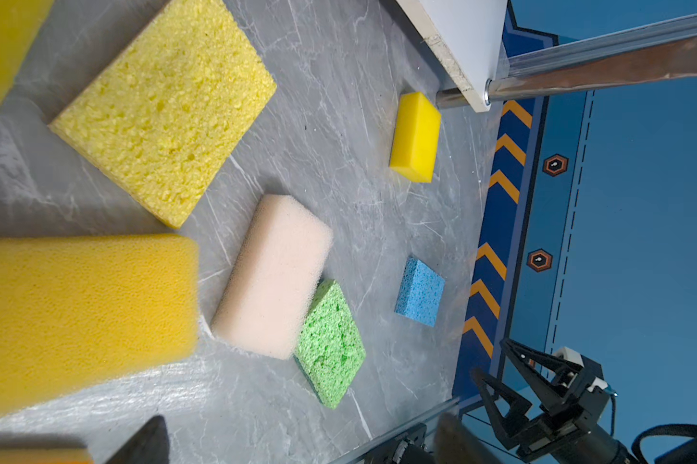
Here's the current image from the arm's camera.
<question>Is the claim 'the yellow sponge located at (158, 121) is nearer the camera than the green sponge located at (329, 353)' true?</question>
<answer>yes</answer>
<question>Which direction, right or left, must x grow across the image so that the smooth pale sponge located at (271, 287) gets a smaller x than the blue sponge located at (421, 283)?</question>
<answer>right</answer>
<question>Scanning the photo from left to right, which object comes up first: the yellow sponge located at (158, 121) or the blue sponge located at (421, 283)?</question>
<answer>the yellow sponge</answer>
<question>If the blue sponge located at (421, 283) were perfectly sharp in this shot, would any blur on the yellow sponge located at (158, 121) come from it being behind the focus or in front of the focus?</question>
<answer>in front of the focus</answer>
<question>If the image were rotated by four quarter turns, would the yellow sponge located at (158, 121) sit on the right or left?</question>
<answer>left</answer>
